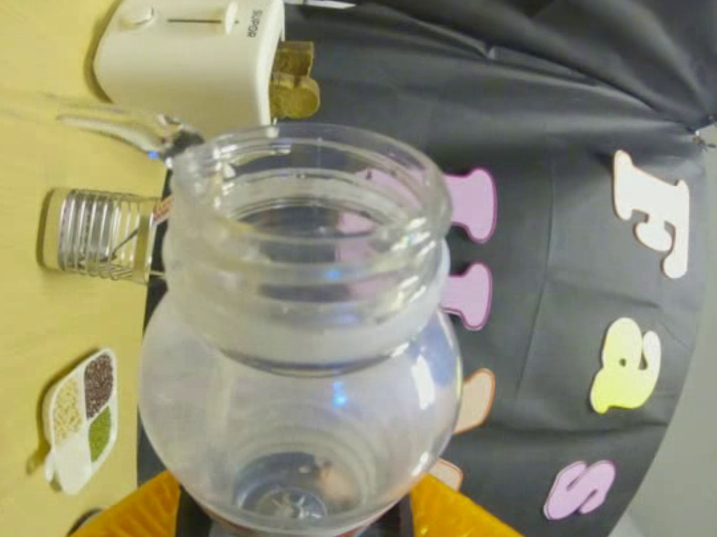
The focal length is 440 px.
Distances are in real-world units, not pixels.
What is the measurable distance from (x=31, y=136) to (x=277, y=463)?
0.362 meters

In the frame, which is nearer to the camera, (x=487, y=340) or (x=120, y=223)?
(x=120, y=223)

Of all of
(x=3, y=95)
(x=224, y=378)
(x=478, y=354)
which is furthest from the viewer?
(x=478, y=354)

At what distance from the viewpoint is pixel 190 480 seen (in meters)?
0.076

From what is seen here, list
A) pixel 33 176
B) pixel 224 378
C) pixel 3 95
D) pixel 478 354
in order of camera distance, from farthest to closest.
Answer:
1. pixel 478 354
2. pixel 33 176
3. pixel 3 95
4. pixel 224 378

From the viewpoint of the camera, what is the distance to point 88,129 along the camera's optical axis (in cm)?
36.0

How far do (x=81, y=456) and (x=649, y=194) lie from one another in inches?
51.32

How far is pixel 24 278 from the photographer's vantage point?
0.960ft

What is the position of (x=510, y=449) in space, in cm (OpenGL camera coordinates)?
(33.9, -43.5, -82.5)

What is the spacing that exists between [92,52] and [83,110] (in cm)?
7.3

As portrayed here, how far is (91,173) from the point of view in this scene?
0.385 m

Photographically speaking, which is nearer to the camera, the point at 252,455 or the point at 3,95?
the point at 252,455

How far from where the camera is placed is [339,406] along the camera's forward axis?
0.239ft

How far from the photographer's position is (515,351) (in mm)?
844

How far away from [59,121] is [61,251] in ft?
0.460

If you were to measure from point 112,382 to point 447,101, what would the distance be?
2.861 feet

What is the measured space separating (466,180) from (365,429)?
85.6 cm

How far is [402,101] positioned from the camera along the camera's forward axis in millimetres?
865

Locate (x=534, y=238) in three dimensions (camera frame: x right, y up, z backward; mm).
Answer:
(374, 77, -875)

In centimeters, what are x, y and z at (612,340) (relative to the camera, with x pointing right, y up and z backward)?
(60.3, -17.9, -88.9)

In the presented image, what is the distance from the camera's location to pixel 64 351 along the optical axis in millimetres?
366

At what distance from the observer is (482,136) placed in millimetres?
884

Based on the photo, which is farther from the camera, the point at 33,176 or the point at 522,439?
the point at 522,439
